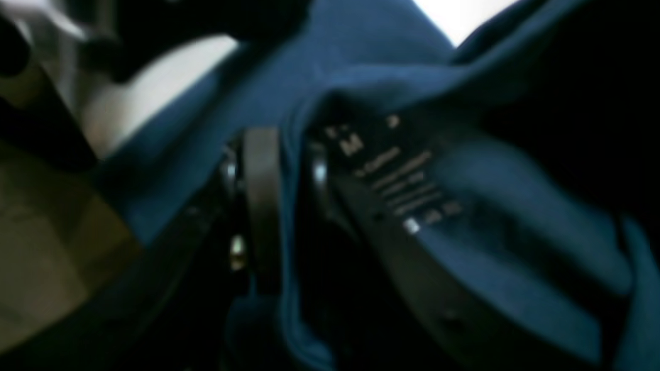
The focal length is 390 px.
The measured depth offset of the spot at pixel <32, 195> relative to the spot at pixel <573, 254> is 0.798 m.
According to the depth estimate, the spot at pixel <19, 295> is 0.909 m from the camera.
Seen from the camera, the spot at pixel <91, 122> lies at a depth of 0.193 m.
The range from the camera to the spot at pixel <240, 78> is 0.190 m.
